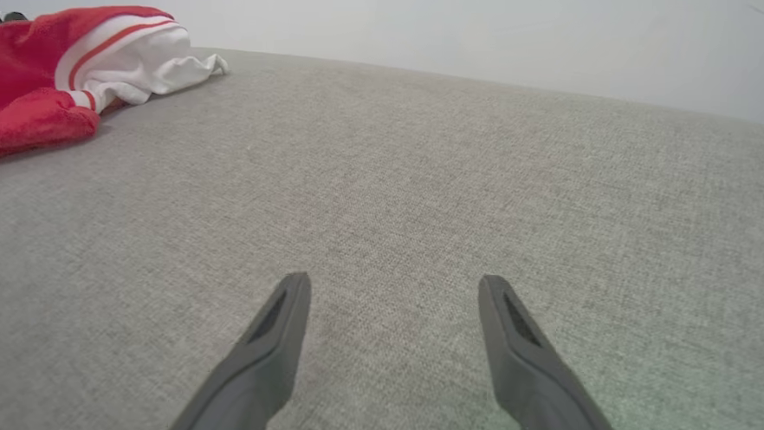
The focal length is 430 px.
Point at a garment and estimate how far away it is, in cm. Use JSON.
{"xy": [33, 79], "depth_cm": 26.0}
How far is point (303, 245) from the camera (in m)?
0.16
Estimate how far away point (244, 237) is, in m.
0.17
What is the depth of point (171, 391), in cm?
12.3
